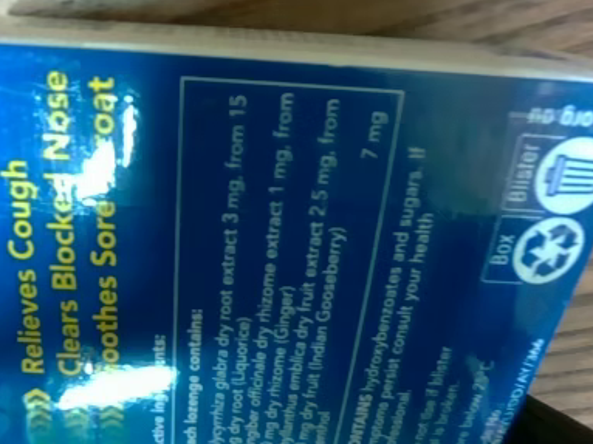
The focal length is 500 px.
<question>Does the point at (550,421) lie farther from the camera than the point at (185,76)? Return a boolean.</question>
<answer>True</answer>
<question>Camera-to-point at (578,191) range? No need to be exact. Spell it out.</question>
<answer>Six centimetres</answer>
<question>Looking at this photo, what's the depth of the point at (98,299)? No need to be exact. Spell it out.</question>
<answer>Six centimetres</answer>
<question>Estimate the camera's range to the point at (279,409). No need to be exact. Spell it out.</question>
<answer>Seven centimetres</answer>
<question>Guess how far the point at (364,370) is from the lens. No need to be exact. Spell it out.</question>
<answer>Seven centimetres</answer>
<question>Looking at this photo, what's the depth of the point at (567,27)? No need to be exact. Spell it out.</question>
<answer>Eight centimetres</answer>
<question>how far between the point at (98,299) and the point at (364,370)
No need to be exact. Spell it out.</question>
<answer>Four centimetres</answer>
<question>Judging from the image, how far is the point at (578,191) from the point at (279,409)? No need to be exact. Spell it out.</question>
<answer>Five centimetres</answer>
